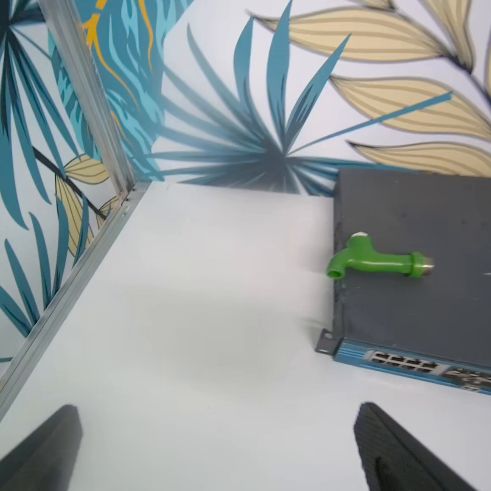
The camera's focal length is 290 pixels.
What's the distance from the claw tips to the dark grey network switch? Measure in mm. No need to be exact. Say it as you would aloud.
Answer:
three hundred sixty-two millimetres
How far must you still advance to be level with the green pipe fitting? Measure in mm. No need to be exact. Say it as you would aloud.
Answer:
two hundred fourteen millimetres
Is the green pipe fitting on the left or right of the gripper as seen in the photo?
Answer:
right
